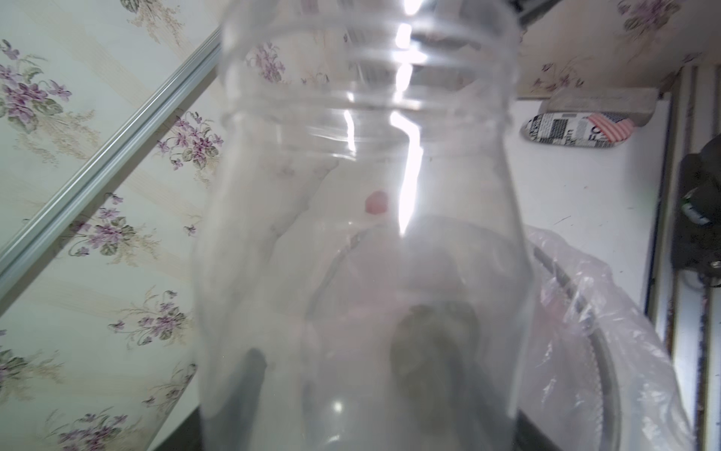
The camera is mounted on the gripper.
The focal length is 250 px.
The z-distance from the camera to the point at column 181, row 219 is 21.1 inches.
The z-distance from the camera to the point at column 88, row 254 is 17.0 inches.
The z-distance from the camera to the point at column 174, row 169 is 20.2 inches.
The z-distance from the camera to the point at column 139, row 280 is 19.5 inches.
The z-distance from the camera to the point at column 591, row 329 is 6.6 inches.
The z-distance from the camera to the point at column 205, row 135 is 21.4 inches.
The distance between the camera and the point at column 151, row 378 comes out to 21.4 inches.
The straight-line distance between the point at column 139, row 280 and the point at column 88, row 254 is 3.6 inches.
